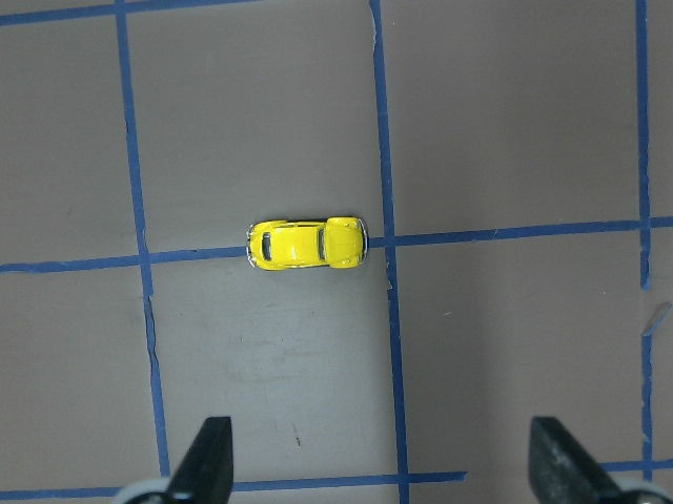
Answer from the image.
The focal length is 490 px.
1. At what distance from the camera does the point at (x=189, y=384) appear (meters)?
0.489 meters
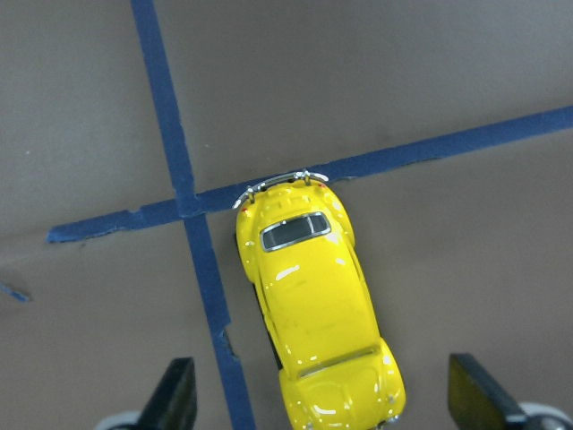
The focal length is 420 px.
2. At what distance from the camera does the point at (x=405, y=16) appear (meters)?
0.192 meters
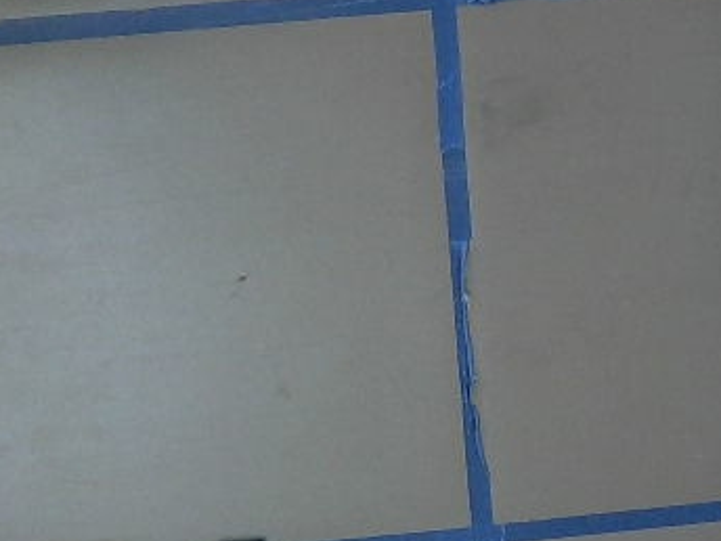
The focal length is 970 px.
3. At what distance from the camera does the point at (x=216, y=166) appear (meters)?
0.415 meters
